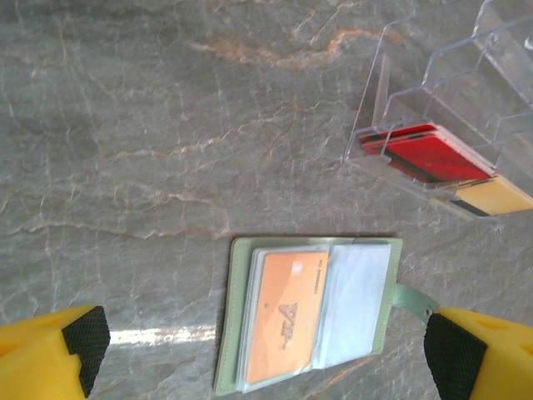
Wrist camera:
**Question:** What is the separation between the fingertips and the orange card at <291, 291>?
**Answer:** 126 millimetres

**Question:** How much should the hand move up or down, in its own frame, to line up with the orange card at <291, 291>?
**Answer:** 76 millimetres down

